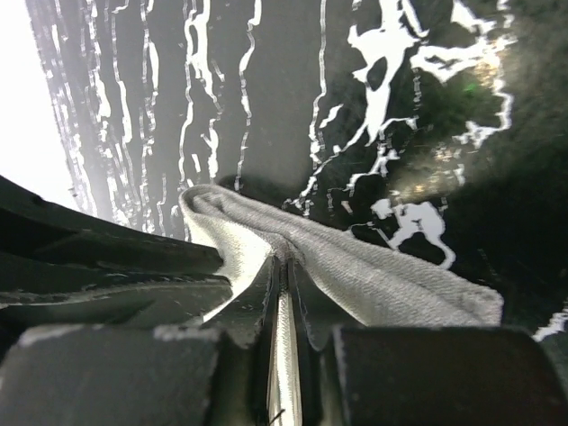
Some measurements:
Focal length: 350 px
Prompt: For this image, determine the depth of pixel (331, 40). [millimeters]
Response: 110 millimeters.

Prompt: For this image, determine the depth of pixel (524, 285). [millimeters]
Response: 89 millimeters.

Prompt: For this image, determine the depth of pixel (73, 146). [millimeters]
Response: 482 millimeters.

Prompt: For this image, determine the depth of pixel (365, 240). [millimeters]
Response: 127 millimeters.

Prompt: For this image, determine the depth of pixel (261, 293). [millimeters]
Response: 98 millimeters.

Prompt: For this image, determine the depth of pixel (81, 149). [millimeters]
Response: 455 millimeters.

